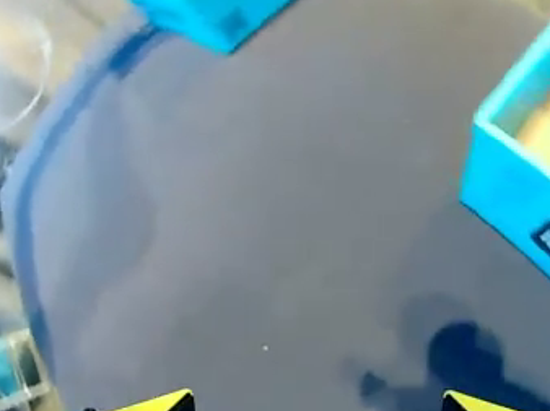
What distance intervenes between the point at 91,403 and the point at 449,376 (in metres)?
0.515

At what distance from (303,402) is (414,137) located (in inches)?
11.98

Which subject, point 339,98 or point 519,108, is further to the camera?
point 339,98

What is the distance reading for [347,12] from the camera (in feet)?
1.487

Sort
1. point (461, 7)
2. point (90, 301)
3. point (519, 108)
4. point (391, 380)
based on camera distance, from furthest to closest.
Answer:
point (90, 301) > point (461, 7) > point (391, 380) > point (519, 108)

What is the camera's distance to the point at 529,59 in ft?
0.596

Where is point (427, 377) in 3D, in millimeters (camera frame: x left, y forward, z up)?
(-139, 262, -155)

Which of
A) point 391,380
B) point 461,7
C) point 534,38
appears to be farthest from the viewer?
point 461,7

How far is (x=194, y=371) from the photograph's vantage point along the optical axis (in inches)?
14.31

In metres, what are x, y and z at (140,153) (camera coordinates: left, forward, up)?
(0.217, 0.524, 0.091)

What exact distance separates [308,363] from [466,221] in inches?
8.36

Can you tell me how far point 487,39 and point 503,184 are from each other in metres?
0.273

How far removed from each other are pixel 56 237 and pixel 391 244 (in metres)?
0.607

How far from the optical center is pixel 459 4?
386mm

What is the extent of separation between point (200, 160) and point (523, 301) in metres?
0.418

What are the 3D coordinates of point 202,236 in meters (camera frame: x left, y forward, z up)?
(0.089, 0.416, -0.036)

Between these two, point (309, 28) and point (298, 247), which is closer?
point (298, 247)

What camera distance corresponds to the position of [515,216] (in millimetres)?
227

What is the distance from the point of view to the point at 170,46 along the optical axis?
60.8cm

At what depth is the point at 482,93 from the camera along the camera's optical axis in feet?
1.085

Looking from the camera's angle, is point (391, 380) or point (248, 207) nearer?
point (391, 380)

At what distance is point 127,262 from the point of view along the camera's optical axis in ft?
1.515

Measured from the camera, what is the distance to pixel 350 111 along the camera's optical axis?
389 millimetres
